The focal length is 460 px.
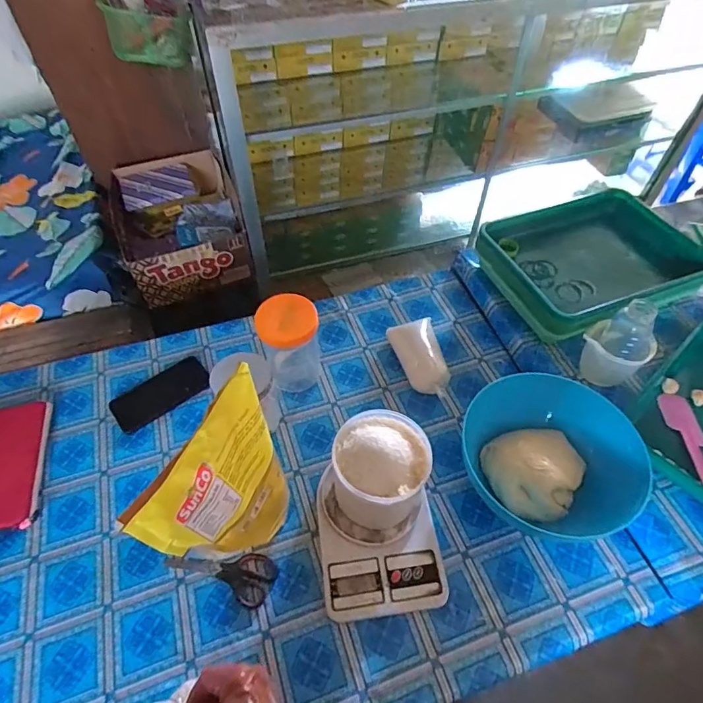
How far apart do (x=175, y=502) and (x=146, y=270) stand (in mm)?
836

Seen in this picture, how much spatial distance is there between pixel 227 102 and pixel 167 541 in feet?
2.731

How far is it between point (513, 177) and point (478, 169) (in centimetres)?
82.7

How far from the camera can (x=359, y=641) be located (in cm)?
57.2

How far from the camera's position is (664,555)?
23.91 inches

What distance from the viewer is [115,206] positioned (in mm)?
1270

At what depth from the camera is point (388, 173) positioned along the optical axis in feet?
4.880

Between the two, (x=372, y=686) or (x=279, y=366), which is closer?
(x=372, y=686)

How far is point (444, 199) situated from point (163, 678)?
5.445ft

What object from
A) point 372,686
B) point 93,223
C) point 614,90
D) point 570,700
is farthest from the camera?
point 614,90

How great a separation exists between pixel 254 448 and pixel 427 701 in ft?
1.188

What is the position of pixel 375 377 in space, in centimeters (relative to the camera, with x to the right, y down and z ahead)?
(4.3, 4.6, 81.3)

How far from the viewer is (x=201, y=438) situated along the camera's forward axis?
461 mm

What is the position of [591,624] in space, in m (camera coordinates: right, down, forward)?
(0.305, 0.347, 0.579)

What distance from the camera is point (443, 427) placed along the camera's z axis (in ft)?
2.468

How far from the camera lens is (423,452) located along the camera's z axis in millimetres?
580

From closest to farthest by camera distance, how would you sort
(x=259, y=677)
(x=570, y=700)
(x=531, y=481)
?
(x=259, y=677) < (x=531, y=481) < (x=570, y=700)

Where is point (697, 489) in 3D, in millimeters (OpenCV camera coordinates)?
(477, 191, 628)

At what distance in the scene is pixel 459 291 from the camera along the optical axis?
3.060 feet

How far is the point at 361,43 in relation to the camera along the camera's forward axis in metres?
1.153

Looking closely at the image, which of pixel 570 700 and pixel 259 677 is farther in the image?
pixel 570 700

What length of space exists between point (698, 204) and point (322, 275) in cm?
105.6
